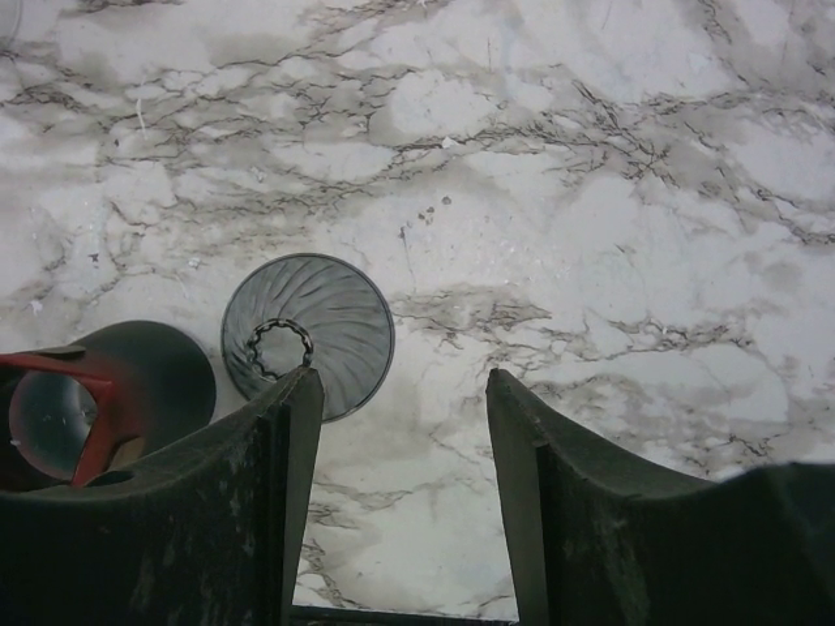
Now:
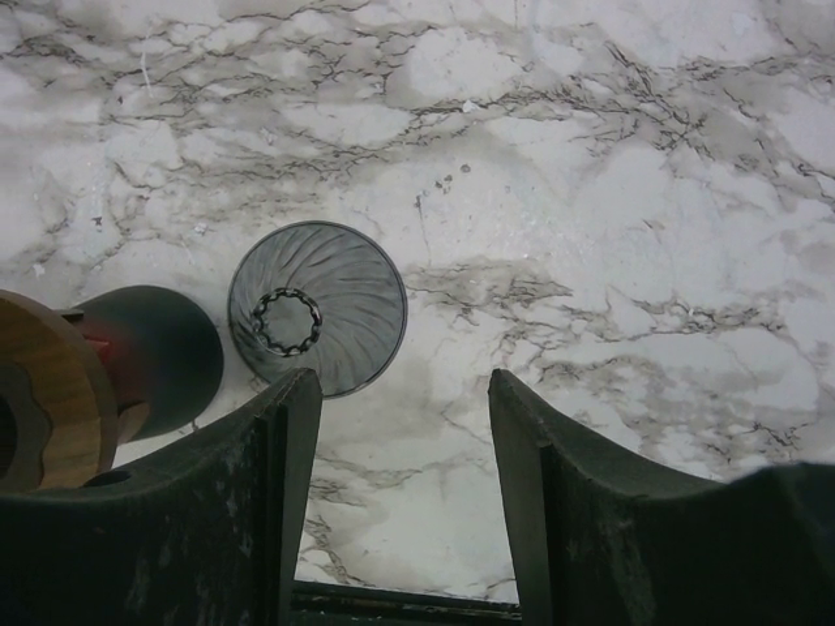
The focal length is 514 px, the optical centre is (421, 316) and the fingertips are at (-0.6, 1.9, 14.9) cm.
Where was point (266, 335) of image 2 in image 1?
[260, 364]
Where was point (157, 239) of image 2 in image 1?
[152, 273]
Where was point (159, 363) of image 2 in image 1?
[155, 395]
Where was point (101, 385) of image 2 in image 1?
[98, 420]
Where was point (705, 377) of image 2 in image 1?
[681, 392]
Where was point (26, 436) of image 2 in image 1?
[29, 471]
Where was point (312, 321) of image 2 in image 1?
[304, 349]
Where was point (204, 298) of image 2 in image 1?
[197, 330]
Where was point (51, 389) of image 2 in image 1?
[52, 424]
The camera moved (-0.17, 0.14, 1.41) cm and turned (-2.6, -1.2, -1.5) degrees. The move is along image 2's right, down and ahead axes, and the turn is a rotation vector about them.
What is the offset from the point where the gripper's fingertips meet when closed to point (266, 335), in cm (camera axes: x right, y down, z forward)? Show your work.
In image 1: (260, 364)
Lens distortion: small
With the camera's turn undone = (260, 364) rotated by (2.6, 1.2, 1.5) degrees = (271, 336)
Parallax in x = 271 - 266 = 5 px, too small to triangulate
Depth ≈ 23.5 cm
Right of the camera = (x - centre x) × depth / focal length = (266 - 421) × 23.5 / 514 = -7.1 cm
Down from the camera = (y - centre y) × depth / focal length = (335 - 316) × 23.5 / 514 = 0.9 cm
From the fingertips = (right, down, depth) - fingertips = (-7.1, 0.9, 23.5) - (-0.6, 1.9, 14.9) = (-6.5, -1.0, 8.6) cm
Would closing now pinch that exact spot? no
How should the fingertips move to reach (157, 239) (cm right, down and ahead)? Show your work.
In image 1: (152, 273)
Lens distortion: small
With the camera's turn undone = (152, 273) rotated by (2.6, 1.2, 1.5) degrees = (166, 243)
Parallax in x = 166 - 157 = 9 px, too small to triangulate
Depth ≈ 30.9 cm
Right of the camera ≈ -16.1 cm
Down from the camera ≈ -4.7 cm
From the fingertips = (right, down, depth) - fingertips = (-16.1, -4.7, 30.9) - (-0.6, 1.9, 14.9) = (-15.5, -6.6, 16.0) cm
Would closing now pinch that exact spot? no
